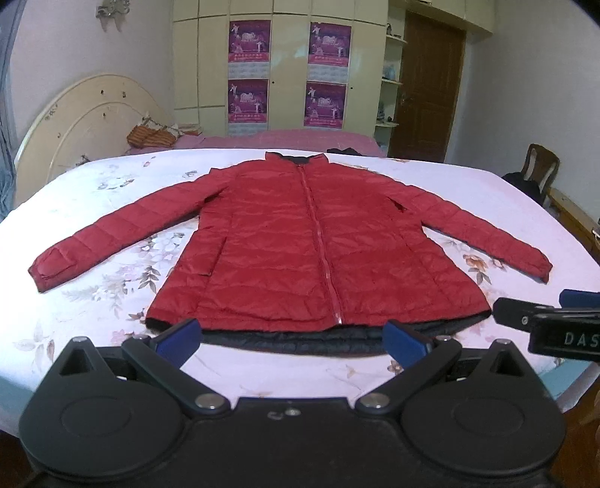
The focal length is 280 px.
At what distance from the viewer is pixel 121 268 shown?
40.6cm

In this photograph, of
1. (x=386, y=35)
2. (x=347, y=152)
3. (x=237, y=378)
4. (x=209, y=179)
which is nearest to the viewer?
(x=237, y=378)

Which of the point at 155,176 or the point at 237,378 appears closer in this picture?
the point at 237,378

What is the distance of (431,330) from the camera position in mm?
333

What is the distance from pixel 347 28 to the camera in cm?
186.2

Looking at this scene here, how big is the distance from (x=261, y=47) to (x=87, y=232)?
93.52 inches

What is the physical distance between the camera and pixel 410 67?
7.782 ft

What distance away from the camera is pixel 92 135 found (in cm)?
117.8

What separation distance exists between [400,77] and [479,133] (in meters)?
1.067

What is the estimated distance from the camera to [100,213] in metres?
0.533

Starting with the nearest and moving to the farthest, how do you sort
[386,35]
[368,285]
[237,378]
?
1. [237,378]
2. [368,285]
3. [386,35]

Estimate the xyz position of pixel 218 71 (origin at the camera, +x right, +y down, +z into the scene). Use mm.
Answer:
(-707, -1688, 2099)

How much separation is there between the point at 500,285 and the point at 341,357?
351 millimetres

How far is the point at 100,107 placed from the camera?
3.926 ft

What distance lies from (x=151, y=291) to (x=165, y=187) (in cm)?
33.0

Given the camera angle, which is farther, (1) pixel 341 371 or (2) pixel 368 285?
(2) pixel 368 285

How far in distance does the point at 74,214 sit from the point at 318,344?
2.119ft

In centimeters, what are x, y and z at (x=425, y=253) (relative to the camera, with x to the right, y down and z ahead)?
(23.3, -0.2, 46.5)

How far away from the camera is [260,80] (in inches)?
86.29

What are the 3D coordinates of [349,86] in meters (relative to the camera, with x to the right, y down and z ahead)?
(0.507, -1.577, 2.240)

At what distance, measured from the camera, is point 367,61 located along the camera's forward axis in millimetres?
2073

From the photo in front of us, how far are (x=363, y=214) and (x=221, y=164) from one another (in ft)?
1.423

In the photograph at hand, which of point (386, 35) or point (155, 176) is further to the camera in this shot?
point (386, 35)
